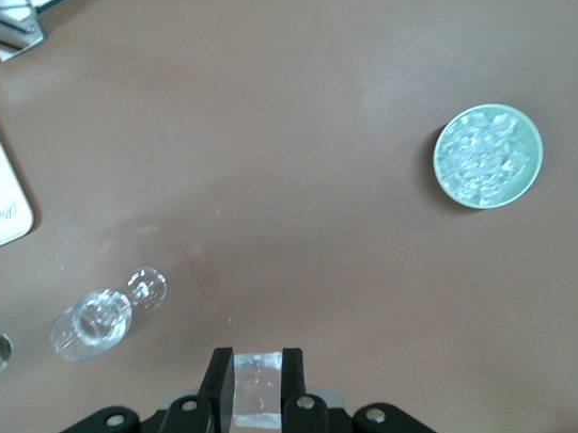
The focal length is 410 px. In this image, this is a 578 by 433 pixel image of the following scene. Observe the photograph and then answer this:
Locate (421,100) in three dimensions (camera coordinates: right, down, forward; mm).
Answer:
(188, -164, 588)

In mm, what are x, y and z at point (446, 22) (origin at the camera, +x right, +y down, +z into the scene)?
(216, -267, 570)

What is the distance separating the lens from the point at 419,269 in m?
0.620

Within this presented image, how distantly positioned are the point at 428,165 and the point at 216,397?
1.774ft

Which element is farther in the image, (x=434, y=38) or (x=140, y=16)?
(x=140, y=16)

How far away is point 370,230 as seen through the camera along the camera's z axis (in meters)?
0.621

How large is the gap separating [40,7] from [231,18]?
1.003 ft

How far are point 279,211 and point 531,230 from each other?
36.7 centimetres

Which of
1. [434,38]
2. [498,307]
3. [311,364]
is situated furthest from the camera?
[311,364]

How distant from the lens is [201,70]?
0.617 meters

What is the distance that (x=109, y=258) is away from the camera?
675 mm

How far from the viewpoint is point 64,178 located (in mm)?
665

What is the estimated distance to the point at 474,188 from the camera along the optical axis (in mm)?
563

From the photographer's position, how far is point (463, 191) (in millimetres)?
562

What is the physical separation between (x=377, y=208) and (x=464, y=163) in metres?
0.133

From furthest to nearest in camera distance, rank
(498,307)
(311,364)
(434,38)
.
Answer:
(311,364) > (498,307) > (434,38)

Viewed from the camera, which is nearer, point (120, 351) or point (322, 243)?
point (322, 243)

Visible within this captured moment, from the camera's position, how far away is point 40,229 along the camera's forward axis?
2.239ft

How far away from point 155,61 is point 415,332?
22.55 inches

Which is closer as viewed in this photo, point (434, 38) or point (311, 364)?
point (434, 38)

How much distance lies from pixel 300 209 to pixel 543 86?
376mm

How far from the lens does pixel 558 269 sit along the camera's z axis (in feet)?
1.959

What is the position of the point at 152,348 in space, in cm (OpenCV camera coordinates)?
(-23.1, 22.3, 69.0)
